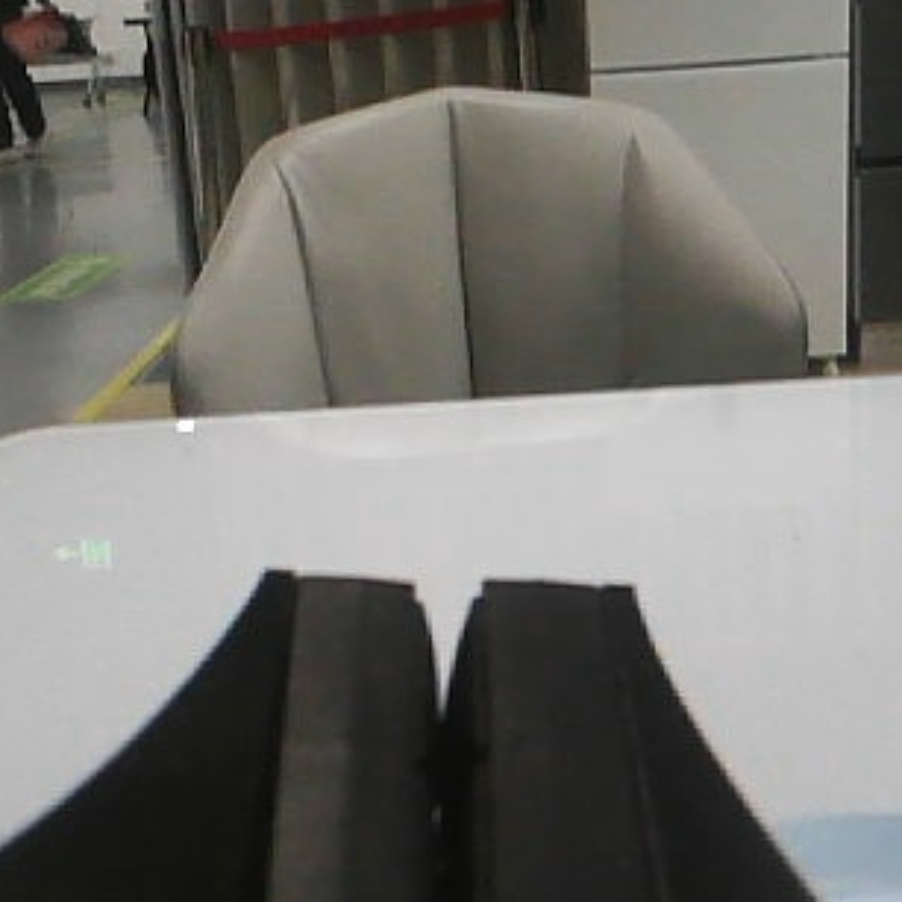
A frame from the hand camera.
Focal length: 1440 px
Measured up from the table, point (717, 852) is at 22.1 centimetres.
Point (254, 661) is 22.6 centimetres above the table.
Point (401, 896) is 22.3 centimetres above the table.
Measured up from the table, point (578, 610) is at 22.4 centimetres.
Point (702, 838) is 22.2 centimetres above the table.
